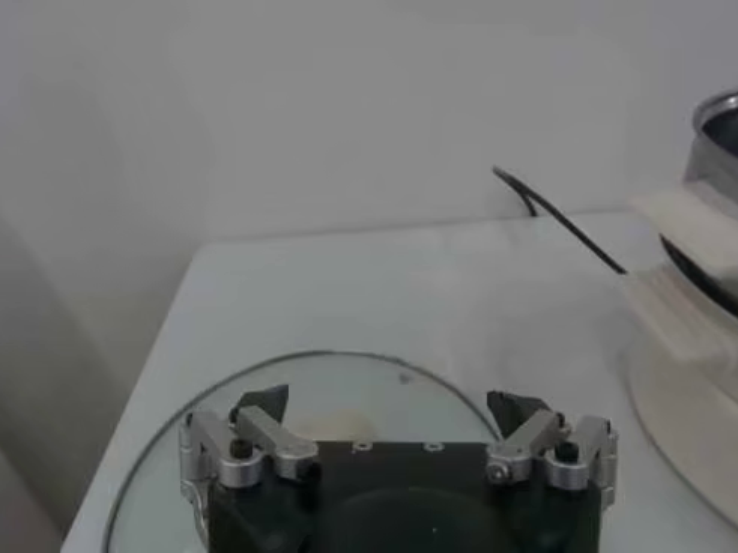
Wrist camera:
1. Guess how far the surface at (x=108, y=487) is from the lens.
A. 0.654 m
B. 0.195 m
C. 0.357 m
C
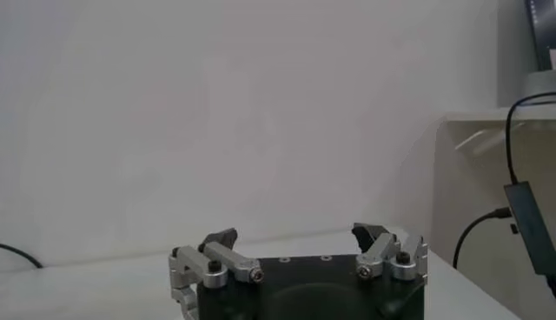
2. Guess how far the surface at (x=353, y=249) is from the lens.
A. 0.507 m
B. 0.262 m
A
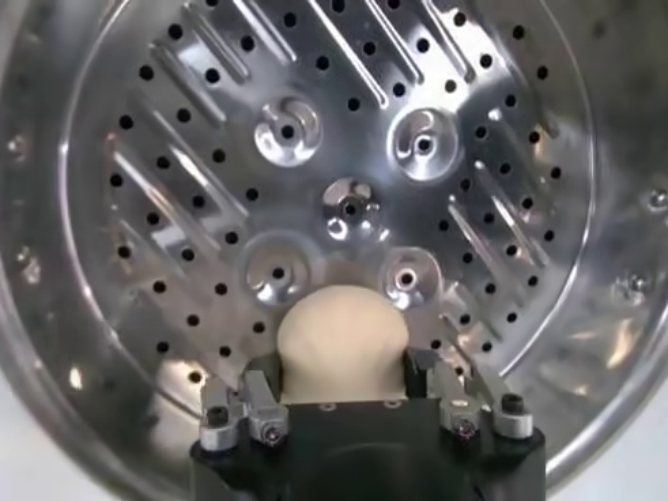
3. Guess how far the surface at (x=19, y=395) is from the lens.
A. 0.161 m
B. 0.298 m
A
